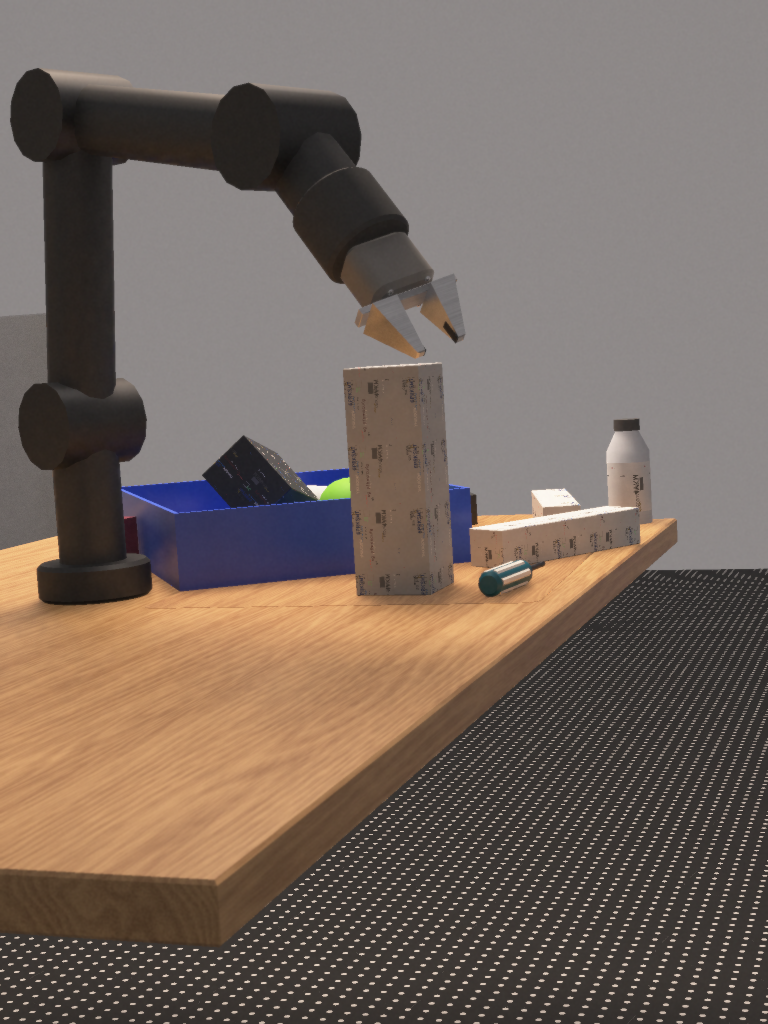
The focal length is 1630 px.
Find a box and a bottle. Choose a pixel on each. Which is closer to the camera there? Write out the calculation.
Box: pixel (398, 479), depth ≈ 143.4 cm
Bottle: pixel (629, 469), depth ≈ 187.0 cm
Comparison: 143.4 < 187.0
Closer to the camera: box
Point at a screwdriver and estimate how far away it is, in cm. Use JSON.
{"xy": [506, 577], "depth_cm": 140.5}
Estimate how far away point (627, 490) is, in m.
1.873
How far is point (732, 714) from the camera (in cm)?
383.4
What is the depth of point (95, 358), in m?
1.504
